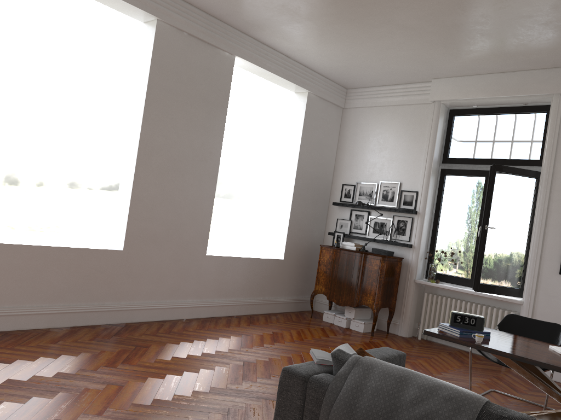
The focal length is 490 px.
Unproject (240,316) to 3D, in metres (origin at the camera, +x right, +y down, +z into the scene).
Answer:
(-0.59, 1.43, 7.19)

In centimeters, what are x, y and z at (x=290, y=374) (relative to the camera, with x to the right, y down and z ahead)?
(6, 90, 281)

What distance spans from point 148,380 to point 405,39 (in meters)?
4.96

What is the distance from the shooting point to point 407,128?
7807 millimetres

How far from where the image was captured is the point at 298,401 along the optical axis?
2.76 m

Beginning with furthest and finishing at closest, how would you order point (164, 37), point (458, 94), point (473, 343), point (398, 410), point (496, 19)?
1. point (458, 94)
2. point (164, 37)
3. point (496, 19)
4. point (473, 343)
5. point (398, 410)

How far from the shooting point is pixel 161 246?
615 centimetres

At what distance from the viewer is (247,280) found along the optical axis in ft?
24.1

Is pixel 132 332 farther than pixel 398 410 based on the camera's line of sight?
Yes

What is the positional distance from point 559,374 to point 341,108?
208 inches

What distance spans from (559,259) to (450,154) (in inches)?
89.0

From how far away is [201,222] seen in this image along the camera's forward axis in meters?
6.59

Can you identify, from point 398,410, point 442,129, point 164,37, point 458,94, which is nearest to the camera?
point 398,410

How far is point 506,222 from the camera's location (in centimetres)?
663

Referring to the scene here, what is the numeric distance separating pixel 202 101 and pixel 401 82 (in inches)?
134

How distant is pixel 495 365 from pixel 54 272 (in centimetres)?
560

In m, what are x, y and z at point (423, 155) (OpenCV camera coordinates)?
(2.24, -1.02, 7.58)

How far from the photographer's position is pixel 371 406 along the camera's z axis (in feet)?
8.07

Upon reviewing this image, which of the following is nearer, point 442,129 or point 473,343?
point 473,343

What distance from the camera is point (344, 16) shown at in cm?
572

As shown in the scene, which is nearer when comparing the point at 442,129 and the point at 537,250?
the point at 537,250

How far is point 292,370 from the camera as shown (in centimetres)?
282

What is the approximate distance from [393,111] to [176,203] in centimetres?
398
